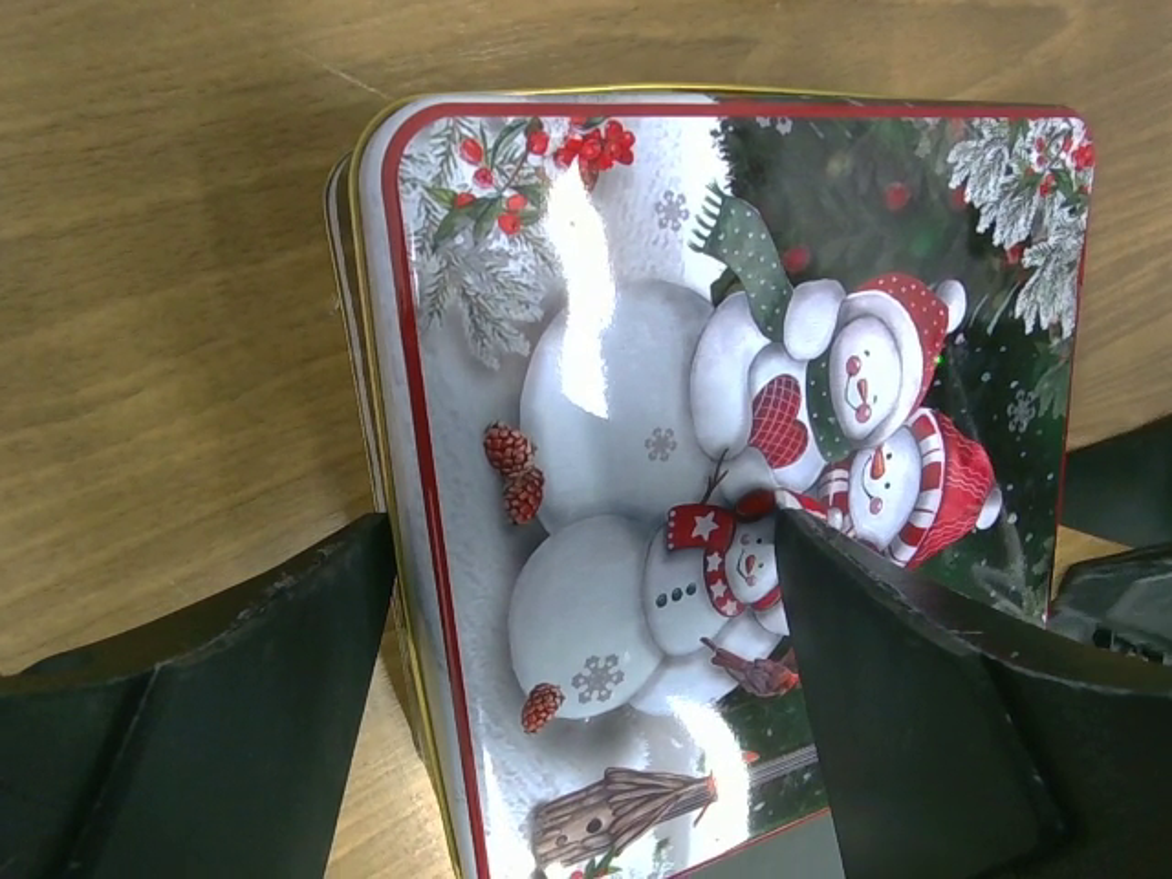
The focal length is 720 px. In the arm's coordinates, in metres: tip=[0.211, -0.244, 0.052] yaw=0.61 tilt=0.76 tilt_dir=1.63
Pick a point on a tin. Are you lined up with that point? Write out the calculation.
Tin: pixel (652, 319)
Spot straight below the gripper: (583, 530)
Error right in the picture: about 0.007 m
Error up in the picture: about 0.044 m
Picture right, in the arm's axes = (cos(yaw), sin(yaw)) = (cos(0.61), sin(0.61)) = (0.820, 0.573)
Picture up, in the arm's axes = (-sin(yaw), cos(yaw)) = (-0.573, 0.820)
Move = error right * picture right + error up * picture up = 0.007 * (0.820, 0.573) + 0.044 * (-0.573, 0.820) = (-0.019, 0.040) m
Goal = tip + move = (0.211, -0.244) + (-0.019, 0.040) = (0.192, -0.204) m
Length of the move = sqrt((-0.019)^2 + 0.040^2) = 0.044 m
Lined up (within 0.02 m)? 0.044 >= 0.02, so no
